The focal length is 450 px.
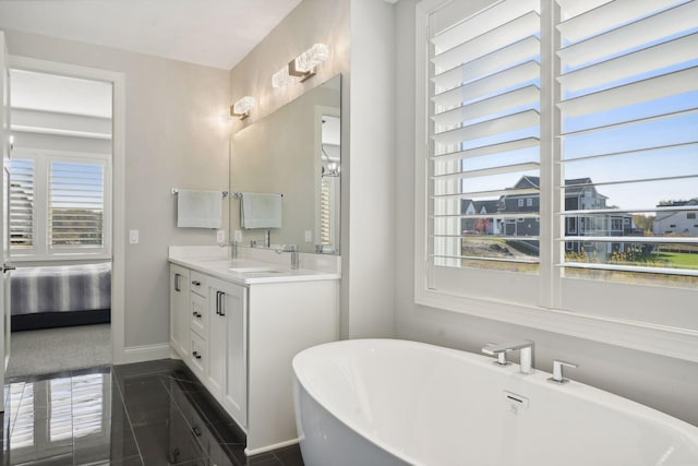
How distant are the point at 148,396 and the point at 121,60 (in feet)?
8.77

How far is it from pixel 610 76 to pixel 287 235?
216 centimetres

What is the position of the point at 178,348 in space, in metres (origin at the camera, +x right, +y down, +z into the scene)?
(-1.37, 0.93, 3.63)

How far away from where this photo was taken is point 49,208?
6.26 m

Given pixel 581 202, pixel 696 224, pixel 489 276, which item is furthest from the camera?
pixel 489 276

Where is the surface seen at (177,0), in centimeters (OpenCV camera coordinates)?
(-112, -152, 296)

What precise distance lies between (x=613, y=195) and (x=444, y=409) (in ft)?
3.56

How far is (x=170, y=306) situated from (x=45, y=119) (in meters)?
3.85

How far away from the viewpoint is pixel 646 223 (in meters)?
1.56

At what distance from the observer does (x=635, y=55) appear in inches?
59.4

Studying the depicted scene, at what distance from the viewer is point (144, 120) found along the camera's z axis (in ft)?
12.5

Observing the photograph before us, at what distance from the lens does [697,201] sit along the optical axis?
1.44 metres

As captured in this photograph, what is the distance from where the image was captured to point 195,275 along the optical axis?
126 inches

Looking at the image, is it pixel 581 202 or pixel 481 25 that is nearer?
pixel 581 202

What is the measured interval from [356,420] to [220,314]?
1084 millimetres

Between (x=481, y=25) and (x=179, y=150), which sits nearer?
(x=481, y=25)

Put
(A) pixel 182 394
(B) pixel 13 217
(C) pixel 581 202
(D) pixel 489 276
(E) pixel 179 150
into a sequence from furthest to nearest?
1. (B) pixel 13 217
2. (E) pixel 179 150
3. (A) pixel 182 394
4. (D) pixel 489 276
5. (C) pixel 581 202

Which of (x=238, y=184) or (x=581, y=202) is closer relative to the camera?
(x=581, y=202)

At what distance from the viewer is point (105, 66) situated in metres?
3.69

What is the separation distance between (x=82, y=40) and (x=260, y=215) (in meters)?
1.96

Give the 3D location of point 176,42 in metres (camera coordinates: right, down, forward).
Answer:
(-1.37, -1.51, 3.59)

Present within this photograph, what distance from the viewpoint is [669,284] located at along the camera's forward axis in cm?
151

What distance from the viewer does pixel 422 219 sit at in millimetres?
2453
